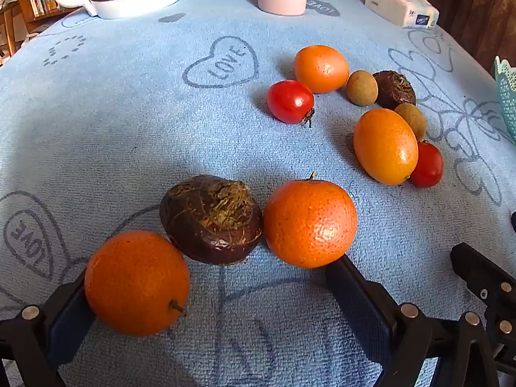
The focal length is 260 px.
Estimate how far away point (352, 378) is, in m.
0.074
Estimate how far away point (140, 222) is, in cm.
12.2
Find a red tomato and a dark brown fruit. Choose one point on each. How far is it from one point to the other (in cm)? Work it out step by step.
Red tomato: at (427, 165), depth ≈ 11.7 cm
Dark brown fruit: at (211, 219), depth ≈ 9.2 cm
Gap across the image ≈ 12.6 cm
Depth gap = 11.7 - 9.2 = 2.5 cm
Straight-line distance = √(gap across the image² + depth gap²) = √(12.6² + 2.5²) = 12.8 cm
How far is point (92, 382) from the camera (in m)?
0.075
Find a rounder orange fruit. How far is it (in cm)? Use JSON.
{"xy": [321, 68], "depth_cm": 15.8}
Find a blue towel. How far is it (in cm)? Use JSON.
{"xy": [119, 139], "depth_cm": 15.3}
